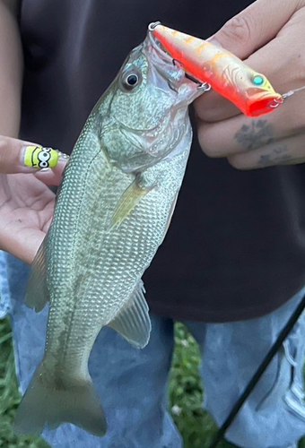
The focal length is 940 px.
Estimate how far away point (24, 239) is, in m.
0.59
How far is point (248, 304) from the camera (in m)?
0.64
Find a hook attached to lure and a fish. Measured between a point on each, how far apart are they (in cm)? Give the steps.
Hook attached to lure: pixel (220, 70), depth: about 43.1 cm
Fish: pixel (108, 235), depth: about 52.0 cm
Gap across the image: about 9.5 cm
Depth gap = 52.0 - 43.1 = 8.9 cm
Distance = sqrt(gap across the image^2 + depth gap^2) = sqrt(9.5^2 + 8.9^2) = 13.0 cm
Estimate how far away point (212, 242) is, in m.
0.61
